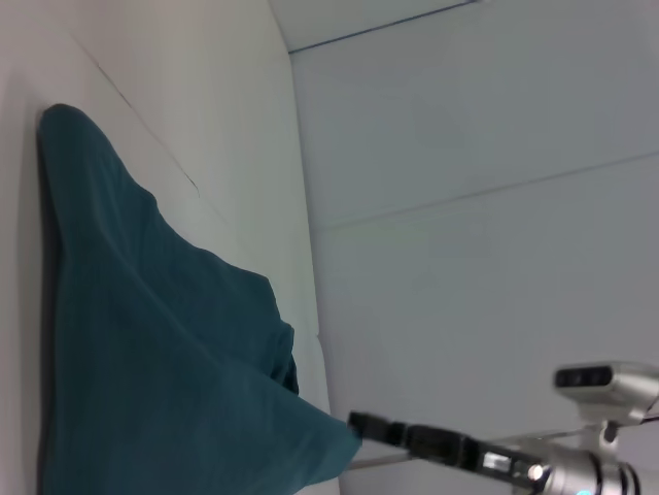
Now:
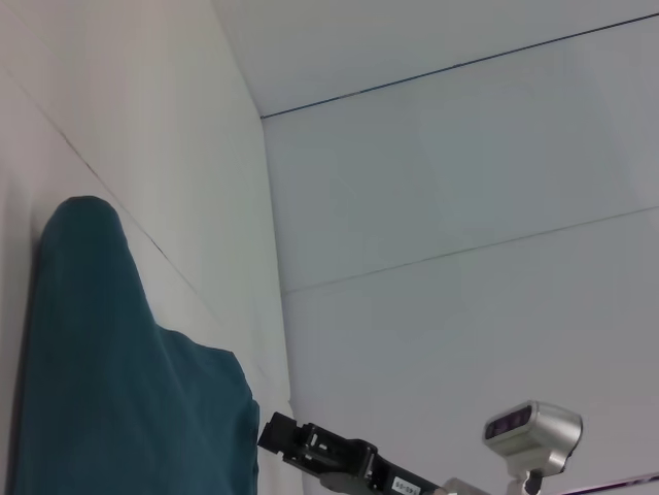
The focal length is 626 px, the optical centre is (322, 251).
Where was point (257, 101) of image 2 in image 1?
[286, 35]
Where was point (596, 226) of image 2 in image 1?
[633, 164]
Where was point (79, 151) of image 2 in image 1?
[114, 81]
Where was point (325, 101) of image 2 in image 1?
[356, 34]
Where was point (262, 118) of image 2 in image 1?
[290, 53]
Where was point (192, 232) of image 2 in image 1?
[223, 167]
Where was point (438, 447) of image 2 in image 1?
[462, 380]
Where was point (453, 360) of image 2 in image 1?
[480, 297]
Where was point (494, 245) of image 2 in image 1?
[526, 184]
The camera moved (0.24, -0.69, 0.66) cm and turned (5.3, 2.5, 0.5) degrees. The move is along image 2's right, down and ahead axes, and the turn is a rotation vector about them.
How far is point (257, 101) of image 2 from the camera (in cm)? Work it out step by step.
Match in image 1: (286, 35)
Lens distortion: small
Without the rotation = (286, 35) rotated by (-5.3, -2.5, -0.5) degrees = (258, 98)
Shift in y = 98 - 101 = -3 px, too small to triangulate
Depth ≈ 116.0 cm
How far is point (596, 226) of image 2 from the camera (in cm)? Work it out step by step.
Match in image 1: (633, 164)
Lens distortion: small
Without the rotation = (633, 164) rotated by (-5.3, -2.5, -0.5) degrees = (597, 221)
Shift in y = 221 - 226 = -5 px, too small to triangulate
Depth ≈ 93.9 cm
